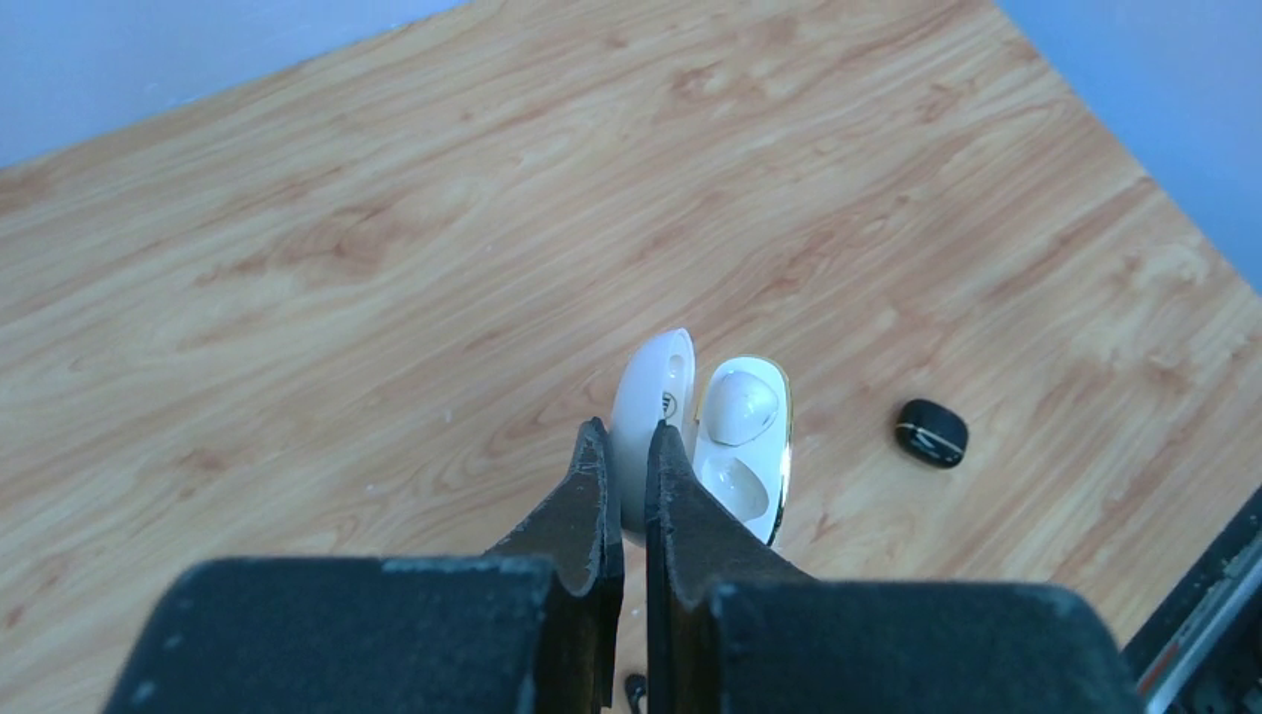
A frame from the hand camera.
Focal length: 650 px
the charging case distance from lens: 15 centimeters
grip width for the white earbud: 2 centimeters
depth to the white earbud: 15 centimeters
